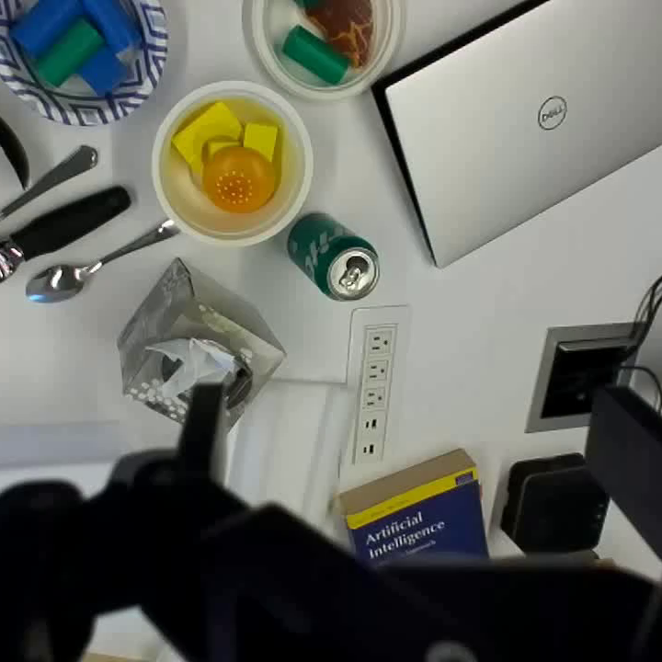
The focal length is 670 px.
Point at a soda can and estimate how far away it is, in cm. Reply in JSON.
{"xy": [328, 255], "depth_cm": 63.6}
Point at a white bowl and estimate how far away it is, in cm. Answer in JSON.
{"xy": [230, 226], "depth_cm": 67.2}
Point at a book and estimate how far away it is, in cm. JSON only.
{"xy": [421, 525], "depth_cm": 90.2}
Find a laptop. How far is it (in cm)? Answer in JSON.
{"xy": [531, 133], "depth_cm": 72.9}
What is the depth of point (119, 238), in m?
0.686
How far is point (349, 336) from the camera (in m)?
0.810
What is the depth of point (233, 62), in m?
0.649
